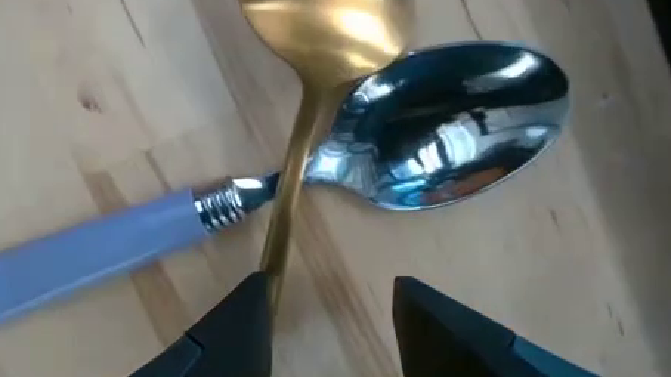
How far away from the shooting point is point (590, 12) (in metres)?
0.112

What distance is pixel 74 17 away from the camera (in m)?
0.110

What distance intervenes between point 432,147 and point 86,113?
82mm

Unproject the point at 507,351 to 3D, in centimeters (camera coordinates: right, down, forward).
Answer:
(2.5, 2.4, 7.1)

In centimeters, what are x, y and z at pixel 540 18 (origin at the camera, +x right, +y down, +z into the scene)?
(4.5, -3.8, 11.2)

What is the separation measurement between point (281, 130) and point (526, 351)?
70 mm

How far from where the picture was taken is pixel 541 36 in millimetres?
112

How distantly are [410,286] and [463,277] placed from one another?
25 millimetres

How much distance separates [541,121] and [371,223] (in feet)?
0.142

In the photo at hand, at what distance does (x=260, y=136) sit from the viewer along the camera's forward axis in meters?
0.114

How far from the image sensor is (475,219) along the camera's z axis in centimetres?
11.6

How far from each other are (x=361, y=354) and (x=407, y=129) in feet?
0.186

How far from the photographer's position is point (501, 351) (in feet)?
0.231

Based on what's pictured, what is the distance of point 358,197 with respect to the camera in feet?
0.378

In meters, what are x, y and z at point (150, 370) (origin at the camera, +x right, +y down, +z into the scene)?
(-0.024, 0.024, 0.060)

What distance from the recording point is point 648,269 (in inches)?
4.64

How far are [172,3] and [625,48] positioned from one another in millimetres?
103

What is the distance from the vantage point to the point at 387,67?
10.5 centimetres
